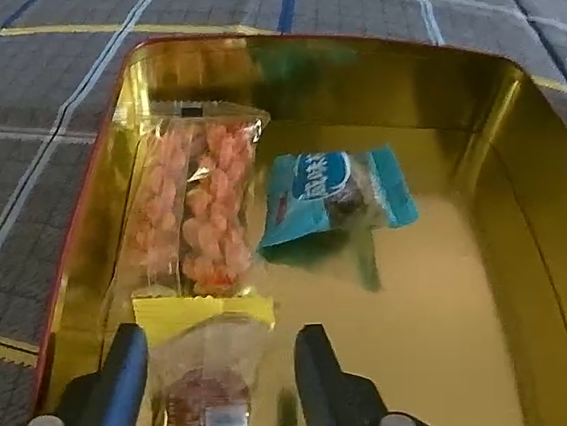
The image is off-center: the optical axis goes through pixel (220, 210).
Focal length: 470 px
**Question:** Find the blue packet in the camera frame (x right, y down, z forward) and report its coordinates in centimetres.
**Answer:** (4.0, -1.0, 16.1)

